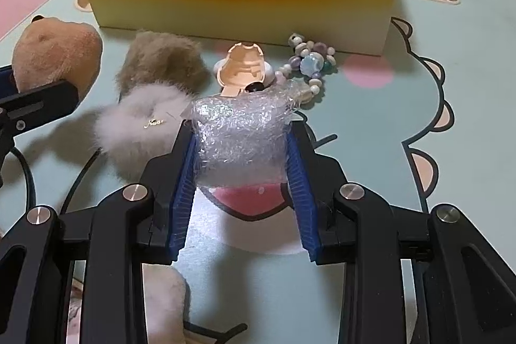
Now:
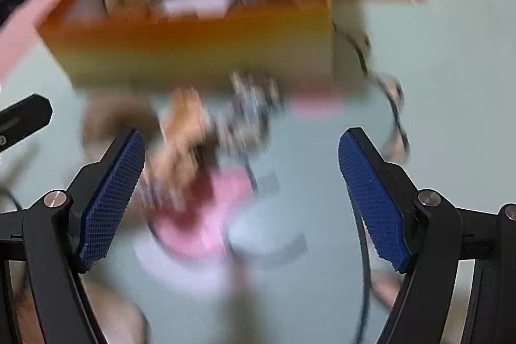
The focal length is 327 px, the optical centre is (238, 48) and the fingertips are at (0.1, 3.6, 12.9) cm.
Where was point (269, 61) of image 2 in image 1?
[327, 25]
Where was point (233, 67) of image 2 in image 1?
[291, 26]
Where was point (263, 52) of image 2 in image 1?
[322, 16]
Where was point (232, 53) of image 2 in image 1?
[290, 13]
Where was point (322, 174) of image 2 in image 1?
[381, 136]
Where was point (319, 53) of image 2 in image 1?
[378, 22]
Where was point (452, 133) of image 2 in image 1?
[489, 114]
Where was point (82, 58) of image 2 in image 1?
[121, 2]
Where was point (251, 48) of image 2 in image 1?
[310, 10]
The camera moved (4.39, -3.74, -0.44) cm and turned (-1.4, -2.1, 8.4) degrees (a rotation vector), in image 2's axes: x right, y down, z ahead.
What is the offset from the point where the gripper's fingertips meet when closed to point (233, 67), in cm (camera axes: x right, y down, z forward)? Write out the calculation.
Match in image 1: (291, 26)
Lens distortion: small
Corrected for the turn = (291, 26) rotated by (1.4, 2.1, -8.4) degrees = (299, 9)
Disparity in x = 299 - 233 = 66 px
Pixels from centre = 299 - 238 = 61 px
Depth = (focal length · move right - pixels from centre · move ahead) / disparity = (327 · 4.39 - 61 · (-0.44)) / 66 = (1435.53 - (-26.84)) / 66 = 1462.37 / 66 = 22.2 cm
Right of the camera = (x - centre x) · depth / focal length = (233 - 238) · 22.2 / 327 = -0.3 cm
Down from the camera = (y - centre y) · depth / focal length = (67 - 48) · 22.2 / 327 = 1.3 cm
Offset = (right, down, depth) - fingertips = (-0.3, 1.3, 22.2) - (0.1, 3.6, 12.9) = (-0.4, -2.3, 9.3) cm
Between the fingers? no
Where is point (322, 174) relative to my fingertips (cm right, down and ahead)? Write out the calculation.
Match in image 1: (381, 136)
Lens distortion: too large to triangulate
Estimated depth ≈ 16.7 cm
Right of the camera ≈ 4.7 cm
Down from the camera ≈ 7.0 cm
Offset = (right, down, depth) - fingertips = (4.7, 7.0, 16.7) - (0.1, 3.6, 12.9) = (4.6, 3.4, 3.8) cm
Between the fingers? no
